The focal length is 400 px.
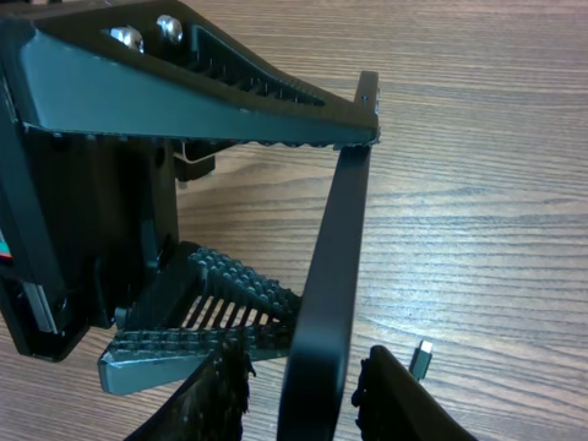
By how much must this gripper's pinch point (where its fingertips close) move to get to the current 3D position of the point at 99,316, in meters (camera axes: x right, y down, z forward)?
(-0.073, 0.000, 0.049)

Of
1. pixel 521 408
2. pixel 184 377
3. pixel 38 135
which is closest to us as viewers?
pixel 38 135

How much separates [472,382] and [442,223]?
125 millimetres

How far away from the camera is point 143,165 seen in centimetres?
14.0

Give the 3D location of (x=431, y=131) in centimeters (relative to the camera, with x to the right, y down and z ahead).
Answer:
(12.2, -7.8, 34.5)

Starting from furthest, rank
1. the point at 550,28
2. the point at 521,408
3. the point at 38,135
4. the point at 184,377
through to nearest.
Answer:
the point at 550,28, the point at 521,408, the point at 184,377, the point at 38,135

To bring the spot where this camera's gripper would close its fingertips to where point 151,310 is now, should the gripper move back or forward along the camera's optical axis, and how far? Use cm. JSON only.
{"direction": "forward", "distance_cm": 5.3}

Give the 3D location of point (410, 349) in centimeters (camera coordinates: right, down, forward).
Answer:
(9.1, 10.1, 30.6)

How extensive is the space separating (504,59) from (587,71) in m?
0.071

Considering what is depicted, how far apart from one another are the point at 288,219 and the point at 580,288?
9.36 inches

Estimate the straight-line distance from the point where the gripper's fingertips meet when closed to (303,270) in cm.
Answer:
23.8

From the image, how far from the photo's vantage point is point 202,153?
0.635 ft

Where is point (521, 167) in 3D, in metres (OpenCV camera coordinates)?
(0.192, -0.045, 0.326)

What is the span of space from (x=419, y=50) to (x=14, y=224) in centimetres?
36.2

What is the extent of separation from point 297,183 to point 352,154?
24.7 cm

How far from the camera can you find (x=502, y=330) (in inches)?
11.77

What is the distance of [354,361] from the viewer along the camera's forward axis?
309 millimetres

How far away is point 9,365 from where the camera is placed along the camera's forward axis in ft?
1.146

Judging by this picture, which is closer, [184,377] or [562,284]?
[184,377]

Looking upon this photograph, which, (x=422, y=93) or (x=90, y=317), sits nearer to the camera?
(x=90, y=317)

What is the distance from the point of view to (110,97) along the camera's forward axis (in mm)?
82

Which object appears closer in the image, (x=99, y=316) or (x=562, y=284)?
(x=99, y=316)

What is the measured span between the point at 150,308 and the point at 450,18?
37.3 centimetres

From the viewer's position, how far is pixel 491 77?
348 mm

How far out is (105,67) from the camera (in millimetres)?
79

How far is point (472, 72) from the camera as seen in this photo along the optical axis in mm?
352

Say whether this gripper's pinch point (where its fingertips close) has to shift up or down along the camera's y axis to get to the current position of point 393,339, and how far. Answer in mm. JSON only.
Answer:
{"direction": "down", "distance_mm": 59}
